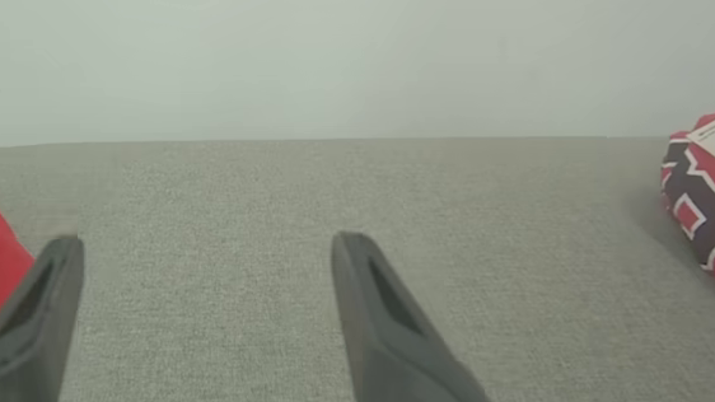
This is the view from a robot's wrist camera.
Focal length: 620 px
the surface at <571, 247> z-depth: 37.5 cm
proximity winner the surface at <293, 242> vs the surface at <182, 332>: the surface at <182, 332>
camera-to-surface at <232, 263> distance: 33.6 cm
